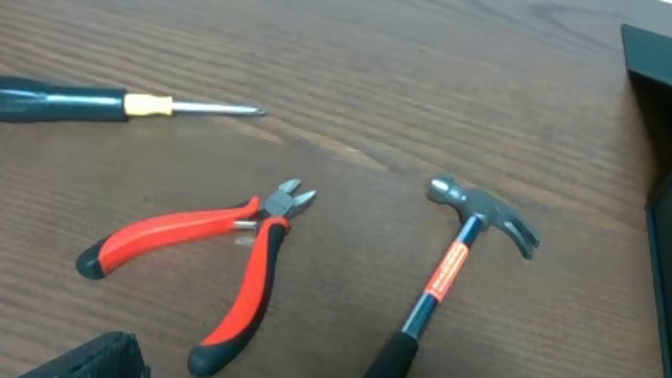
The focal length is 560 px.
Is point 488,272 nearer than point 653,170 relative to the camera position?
Yes

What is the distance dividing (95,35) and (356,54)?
0.555ft

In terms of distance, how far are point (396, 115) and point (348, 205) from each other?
0.09 m

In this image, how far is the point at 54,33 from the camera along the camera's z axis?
37.7cm

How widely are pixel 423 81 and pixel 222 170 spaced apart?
0.16 m

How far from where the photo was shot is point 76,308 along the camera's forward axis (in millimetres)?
251

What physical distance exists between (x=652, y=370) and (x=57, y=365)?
0.26 metres

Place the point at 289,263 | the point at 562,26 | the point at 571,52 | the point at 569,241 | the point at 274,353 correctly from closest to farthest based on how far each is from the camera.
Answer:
the point at 274,353 → the point at 289,263 → the point at 569,241 → the point at 571,52 → the point at 562,26

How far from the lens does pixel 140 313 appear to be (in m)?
0.25

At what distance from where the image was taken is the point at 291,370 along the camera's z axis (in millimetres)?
239

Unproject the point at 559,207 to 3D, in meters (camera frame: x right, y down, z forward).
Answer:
(0.132, 0.011, 0.316)

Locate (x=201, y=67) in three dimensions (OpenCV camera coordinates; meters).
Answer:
(-0.083, -0.077, 0.369)

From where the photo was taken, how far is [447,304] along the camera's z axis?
266 mm

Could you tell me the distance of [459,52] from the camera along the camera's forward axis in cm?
41.8

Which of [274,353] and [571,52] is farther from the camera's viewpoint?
[571,52]

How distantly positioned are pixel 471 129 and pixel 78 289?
0.771ft

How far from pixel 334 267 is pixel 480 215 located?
0.08 m

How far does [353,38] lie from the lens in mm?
414

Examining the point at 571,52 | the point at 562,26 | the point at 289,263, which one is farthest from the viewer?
the point at 562,26

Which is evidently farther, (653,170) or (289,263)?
(653,170)

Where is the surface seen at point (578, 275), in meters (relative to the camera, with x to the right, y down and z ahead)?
(0.129, 0.047, 0.284)

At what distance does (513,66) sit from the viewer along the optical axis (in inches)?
16.28

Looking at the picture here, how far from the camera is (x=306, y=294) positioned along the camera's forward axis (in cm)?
26.4
